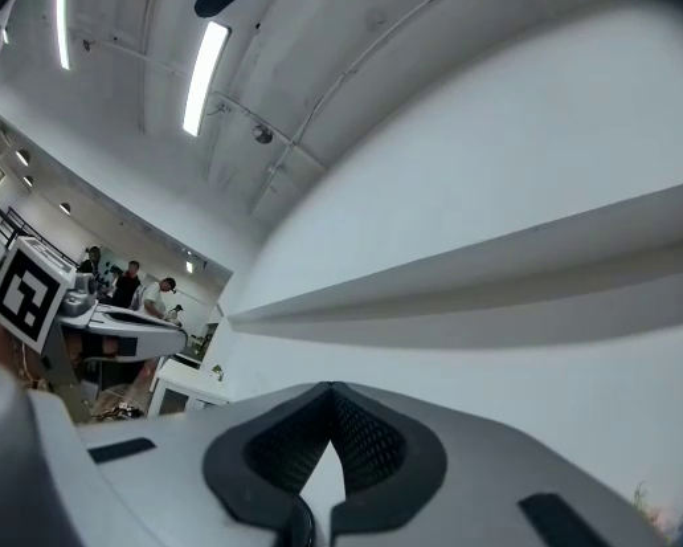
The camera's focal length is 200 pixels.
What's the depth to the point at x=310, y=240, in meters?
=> 1.11 meters
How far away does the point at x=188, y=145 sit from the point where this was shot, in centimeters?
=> 236 centimeters
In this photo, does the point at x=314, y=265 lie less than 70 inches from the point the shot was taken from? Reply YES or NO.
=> YES
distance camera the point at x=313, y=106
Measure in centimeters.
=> 155 centimeters
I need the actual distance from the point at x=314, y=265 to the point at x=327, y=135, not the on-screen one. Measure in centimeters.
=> 150 centimeters
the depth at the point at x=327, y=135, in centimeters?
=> 168 centimeters
